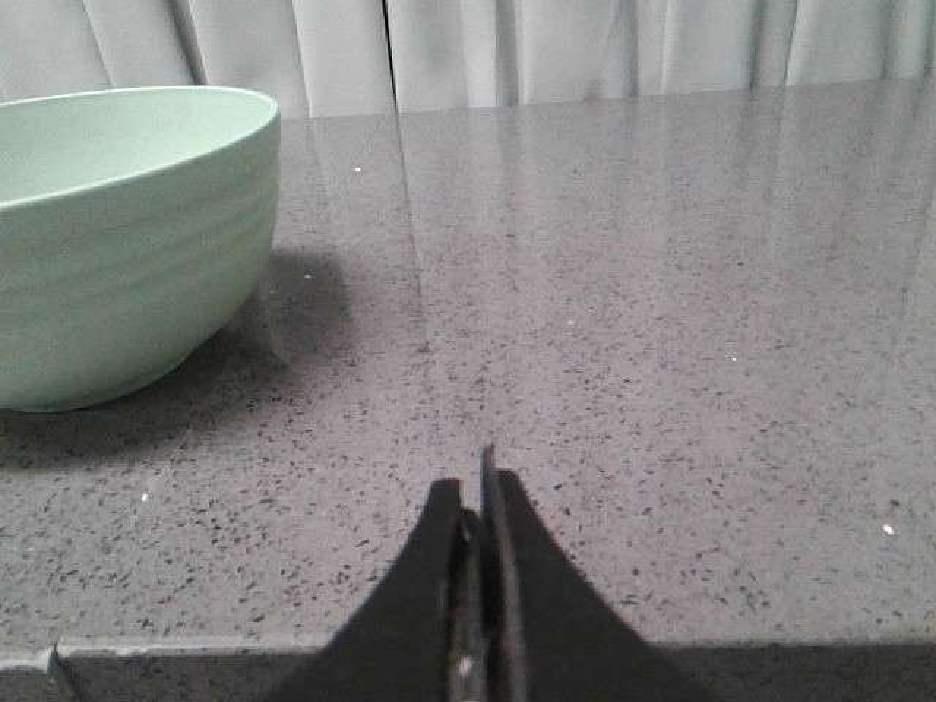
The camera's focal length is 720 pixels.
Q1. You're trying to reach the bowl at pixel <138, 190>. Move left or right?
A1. Left.

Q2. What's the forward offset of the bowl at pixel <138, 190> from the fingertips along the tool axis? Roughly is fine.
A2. 12 cm.

